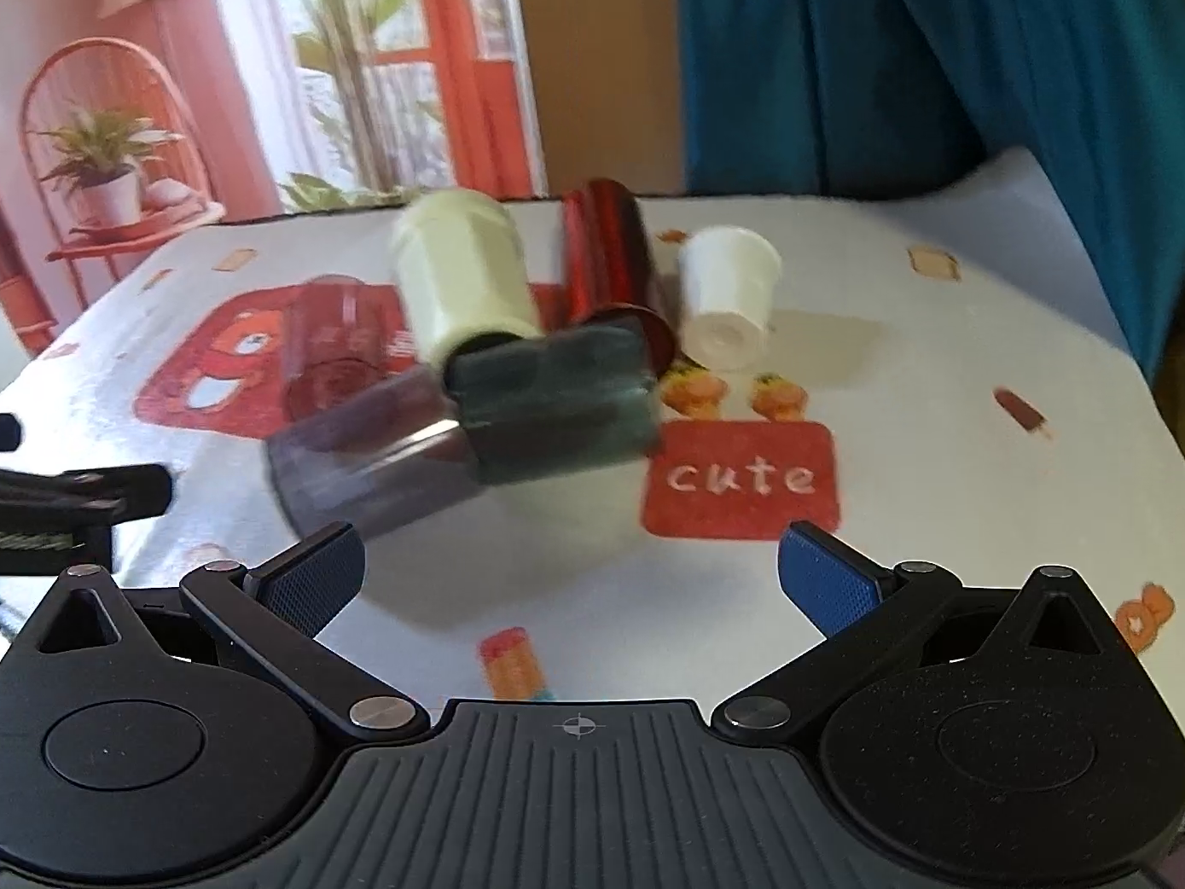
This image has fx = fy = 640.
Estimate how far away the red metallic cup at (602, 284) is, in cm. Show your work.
Actual span ≈ 5.1 cm
Edge pixels: (568, 293), (654, 271)
Span in the image = √((654 − 568)² + (293 − 271)²) = 89 px
Distance from the camera = focal length × actual span / span in the image = 640 × 5.1 / 89 = 36.7 cm
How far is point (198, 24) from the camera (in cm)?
65.0
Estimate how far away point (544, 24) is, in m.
0.640
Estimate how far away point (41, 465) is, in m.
0.362
